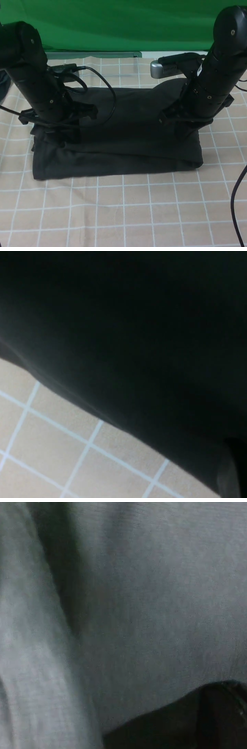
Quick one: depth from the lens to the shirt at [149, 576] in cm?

10.6 cm

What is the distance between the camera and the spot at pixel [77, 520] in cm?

10.0 cm

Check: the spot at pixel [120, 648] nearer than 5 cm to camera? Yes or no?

no

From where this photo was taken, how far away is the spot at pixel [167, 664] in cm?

11.1 cm

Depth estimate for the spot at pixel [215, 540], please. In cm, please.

10.7 cm

